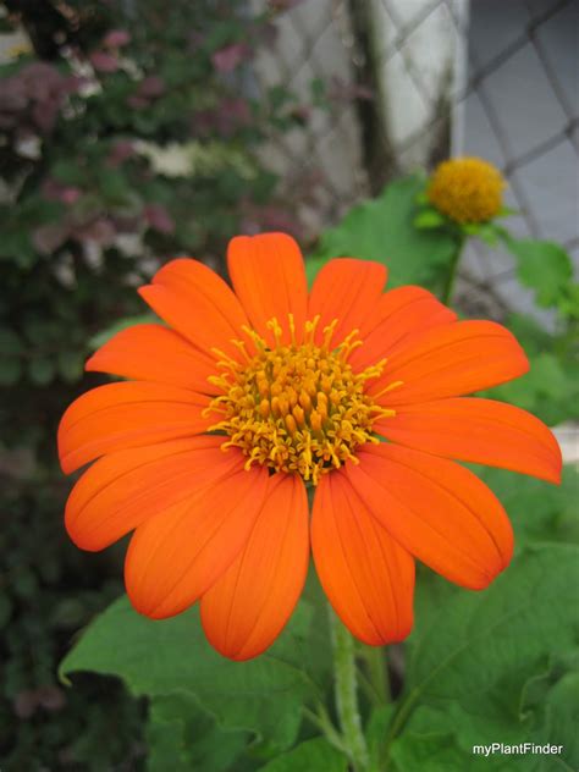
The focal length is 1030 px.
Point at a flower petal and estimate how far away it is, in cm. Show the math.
Location: (263, 577)
Edge pixels: (229, 655), (302, 481)
Apparent size = √((302 - 229)² + (655 - 481)²) = 189 px
Actual size ≈ 2.7 cm
Distance = focal length × actual size / apparent size = 1030 × 2.7 / 189 = 14.7 cm
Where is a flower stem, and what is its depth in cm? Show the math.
Location: (453, 271)
Edge pixels: (445, 304), (462, 233)
Apparent size = √((462 - 445)² + (304 - 233)²) = 73 px
Actual size ≈ 1.8 cm
Distance = focal length × actual size / apparent size = 1030 × 1.8 / 73 = 25.4 cm
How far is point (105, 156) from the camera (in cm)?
26.8
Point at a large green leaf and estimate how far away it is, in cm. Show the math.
Location: (204, 668)
Edge pixels: (80, 639), (312, 695)
Apparent size = √((312 - 80)² + (695 - 639)²) = 239 px
Actual size ≈ 4.2 cm
Distance = focal length × actual size / apparent size = 1030 × 4.2 / 239 = 18.1 cm
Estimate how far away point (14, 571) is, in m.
0.29
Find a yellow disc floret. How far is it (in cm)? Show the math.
Location: (296, 402)
Edge pixels: (215, 397), (391, 412)
Apparent size = √((391 - 215)² + (412 - 397)²) = 177 px
Actual size ≈ 3.0 cm
Distance = focal length × actual size / apparent size = 1030 × 3.0 / 177 = 17.5 cm
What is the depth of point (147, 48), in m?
0.29
